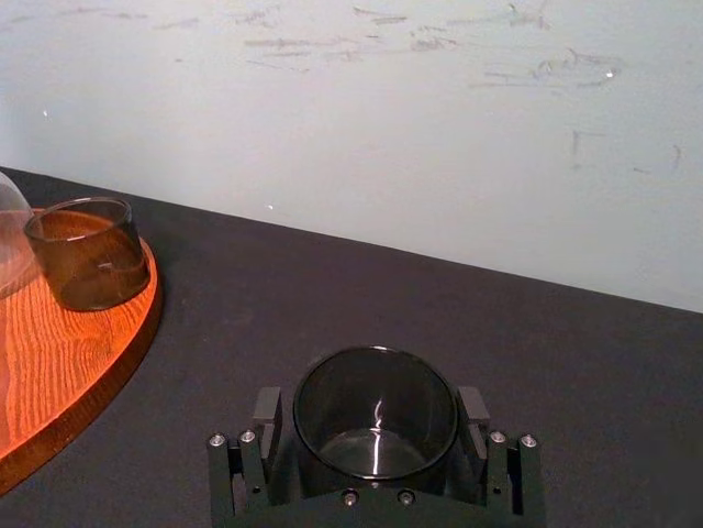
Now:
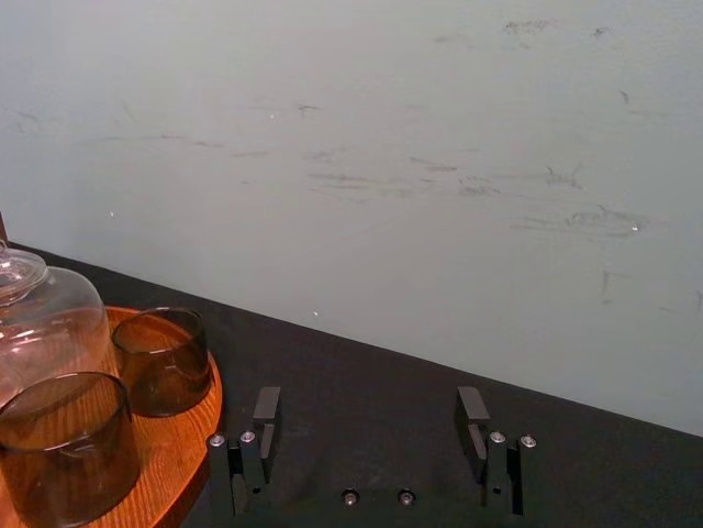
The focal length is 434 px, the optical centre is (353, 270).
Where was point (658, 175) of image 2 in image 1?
[640, 1]
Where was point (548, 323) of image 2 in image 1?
[513, 198]
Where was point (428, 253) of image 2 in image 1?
[382, 126]
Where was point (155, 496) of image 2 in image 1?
[79, 384]
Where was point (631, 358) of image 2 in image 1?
[601, 229]
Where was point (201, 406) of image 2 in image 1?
[137, 299]
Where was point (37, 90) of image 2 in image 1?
out of view
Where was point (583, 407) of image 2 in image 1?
[549, 285]
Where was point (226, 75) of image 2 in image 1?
out of view
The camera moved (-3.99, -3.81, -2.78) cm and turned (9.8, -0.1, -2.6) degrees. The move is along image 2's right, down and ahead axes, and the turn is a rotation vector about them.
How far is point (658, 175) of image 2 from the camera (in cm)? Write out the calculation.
In image 1: (640, 1)
Lens distortion: small
Corrected for the turn = (640, 1) rotated by (-9.8, 0.1, 2.6) degrees = (627, 106)
Disparity in y = 106 - 175 = -69 px
Pixels from centre = 106 - 270 = -164 px
Depth = (focal length · move down - pixels from centre · move ahead) / disparity = (434 · (-3.81) - (-164) · (-2.78)) / (-69) = (-1653.54 - 455.92) / (-69) = -2109.46 / (-69) = 30.6 cm
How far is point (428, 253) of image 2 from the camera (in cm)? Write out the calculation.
In image 1: (382, 126)
Lens distortion: small
Corrected for the turn = (382, 126) rotated by (-9.8, 0.1, 2.6) degrees = (386, 206)
Disparity in y = 206 - 253 = -47 px
Pixels from centre = 206 - 270 = -64 px
Depth = (focal length · move down - pixels from centre · move ahead) / disparity = (434 · (-3.81) - (-64) · (-2.78)) / (-47) = (-1653.54 - 177.92) / (-47) = -1831.46 / (-47) = 39.0 cm
